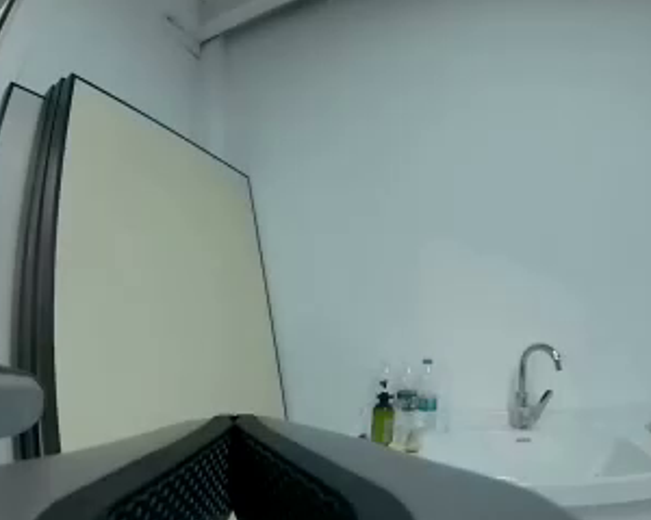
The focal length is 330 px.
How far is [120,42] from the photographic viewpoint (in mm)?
1183

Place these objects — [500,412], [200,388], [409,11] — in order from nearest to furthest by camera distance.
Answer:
[200,388] → [500,412] → [409,11]

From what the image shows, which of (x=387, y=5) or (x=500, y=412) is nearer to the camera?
(x=500, y=412)

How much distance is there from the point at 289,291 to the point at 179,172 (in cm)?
65.5

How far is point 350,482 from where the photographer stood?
69 mm

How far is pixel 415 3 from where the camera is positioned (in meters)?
1.36

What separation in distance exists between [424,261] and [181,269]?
33.50 inches

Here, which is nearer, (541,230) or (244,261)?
(541,230)

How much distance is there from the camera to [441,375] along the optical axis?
3.726 feet

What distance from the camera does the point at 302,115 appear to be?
147.5 centimetres

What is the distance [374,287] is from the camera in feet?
4.13

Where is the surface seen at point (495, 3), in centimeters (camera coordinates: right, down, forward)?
(82.0, -112.7, 123.6)

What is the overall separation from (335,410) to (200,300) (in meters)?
0.68

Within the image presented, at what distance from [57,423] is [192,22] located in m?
2.13

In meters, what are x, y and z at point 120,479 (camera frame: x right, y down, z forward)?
(-0.045, 0.052, 0.057)

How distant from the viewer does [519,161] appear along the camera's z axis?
1.15m

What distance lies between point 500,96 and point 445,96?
0.698 feet

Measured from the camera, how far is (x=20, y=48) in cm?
74.8

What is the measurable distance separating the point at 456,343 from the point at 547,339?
30.9cm

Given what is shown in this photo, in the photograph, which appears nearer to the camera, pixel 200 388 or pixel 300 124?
pixel 200 388

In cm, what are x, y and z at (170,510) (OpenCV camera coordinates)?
(-3.6, 6.4, 6.4)

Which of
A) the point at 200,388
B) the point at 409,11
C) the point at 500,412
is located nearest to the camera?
the point at 200,388

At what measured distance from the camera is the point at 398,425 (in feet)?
3.27
